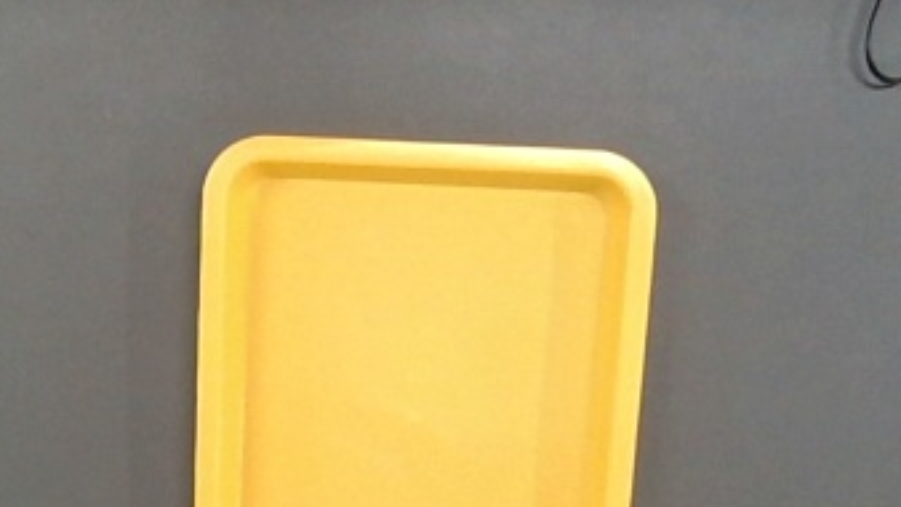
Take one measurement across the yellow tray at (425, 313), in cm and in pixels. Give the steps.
Real size ≈ 26.5 cm
Edges: (197, 404), (636, 424)
Apparent size = √((636 - 197)² + (424 - 404)²) = 439 px
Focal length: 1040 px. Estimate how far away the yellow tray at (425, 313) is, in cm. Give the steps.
Distance = focal length × real size / apparent size = 1040 × 26.5 / 439 = 62.8 cm
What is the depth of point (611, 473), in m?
0.626
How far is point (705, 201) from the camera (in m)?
0.620
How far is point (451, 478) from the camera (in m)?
0.656
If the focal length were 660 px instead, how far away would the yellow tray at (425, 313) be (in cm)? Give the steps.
Distance = focal length × real size / apparent size = 660 × 26.5 / 439 = 39.8 cm
